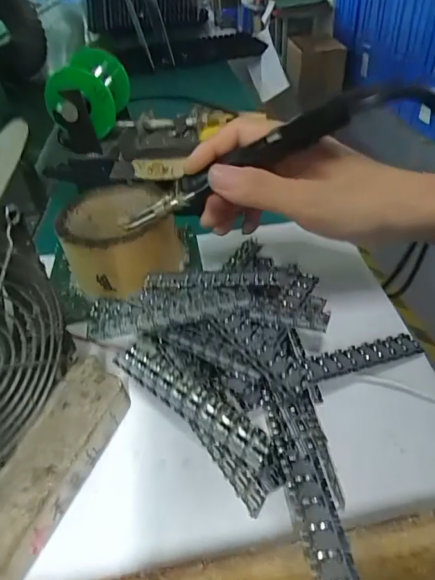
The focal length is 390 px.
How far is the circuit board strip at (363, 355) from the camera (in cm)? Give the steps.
Edge pixels: (307, 371), (416, 341)
Real size ≈ 7.3 cm
Apparent size = √((416 - 307)² + (371 - 341)²) = 113 px
Depth = focal length · real size / apparent size = 390 · 7.3 / 113 = 25.2 cm
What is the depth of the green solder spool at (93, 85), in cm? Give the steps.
Edge pixels: (86, 46), (54, 119)
Real size ≈ 8.2 cm
Apparent size = √((86 - 54)² + (119 - 46)²) = 80 px
Depth = focal length · real size / apparent size = 390 · 8.2 / 80 = 40.0 cm
